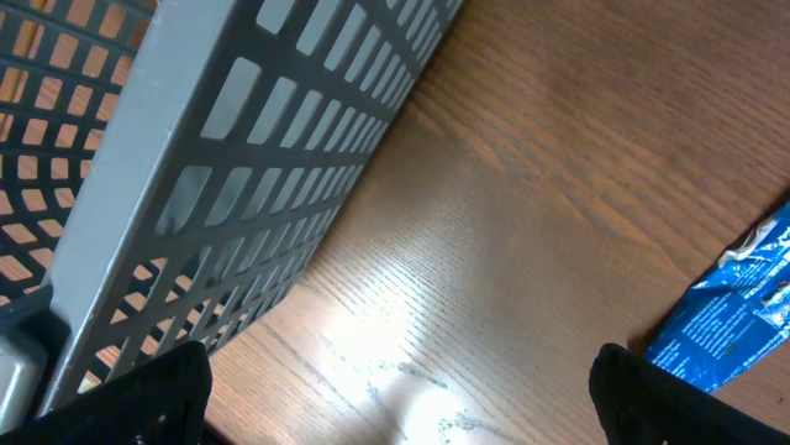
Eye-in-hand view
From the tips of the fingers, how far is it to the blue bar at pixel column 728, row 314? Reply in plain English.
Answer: Right now, the blue bar at pixel column 728, row 314 is 293 millimetres from the gripper tips.
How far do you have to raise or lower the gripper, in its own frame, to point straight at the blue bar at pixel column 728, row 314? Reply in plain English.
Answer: The TCP, moving up or down in gripper coordinates to center on the blue bar at pixel column 728, row 314, needs to go 106 millimetres down.
